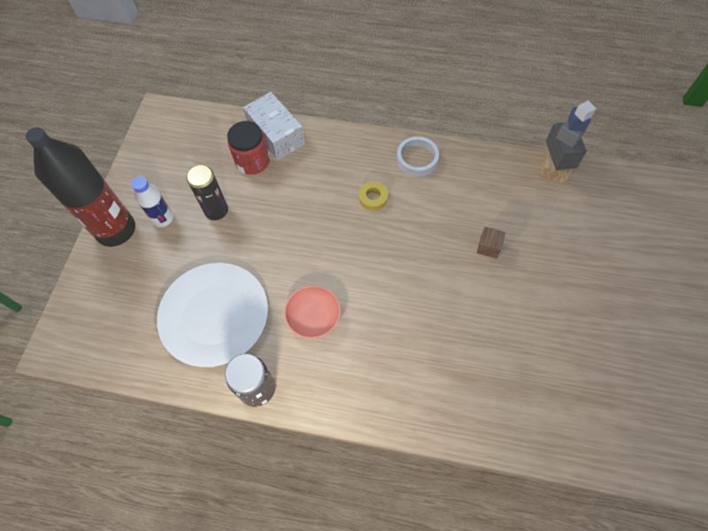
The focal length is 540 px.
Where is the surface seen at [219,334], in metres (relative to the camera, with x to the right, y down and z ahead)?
(-0.261, 0.134, 1.050)

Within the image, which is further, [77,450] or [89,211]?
[77,450]

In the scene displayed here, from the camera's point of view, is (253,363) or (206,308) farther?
(206,308)

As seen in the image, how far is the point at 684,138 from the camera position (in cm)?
206.7

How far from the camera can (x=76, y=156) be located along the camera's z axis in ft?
3.088

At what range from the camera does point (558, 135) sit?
1109 mm

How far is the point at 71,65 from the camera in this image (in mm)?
2300

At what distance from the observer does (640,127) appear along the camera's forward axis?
6.867 ft

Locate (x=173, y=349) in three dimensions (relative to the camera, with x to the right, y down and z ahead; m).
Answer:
(-0.342, 0.159, 1.029)

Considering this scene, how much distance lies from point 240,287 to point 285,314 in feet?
0.391

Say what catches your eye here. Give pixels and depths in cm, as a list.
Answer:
- bowl (311, 311): 106.6 cm
- bottle (151, 202): 108.0 cm
- jar (248, 147): 112.8 cm
- can (207, 192): 106.7 cm

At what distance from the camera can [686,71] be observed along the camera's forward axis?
2.212 meters

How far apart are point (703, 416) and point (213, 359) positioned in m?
0.893

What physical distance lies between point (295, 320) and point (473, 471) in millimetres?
849

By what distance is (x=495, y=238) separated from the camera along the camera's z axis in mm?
1084

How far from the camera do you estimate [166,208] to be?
3.721ft

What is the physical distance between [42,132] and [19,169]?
142.7 cm

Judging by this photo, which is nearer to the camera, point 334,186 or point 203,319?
point 203,319
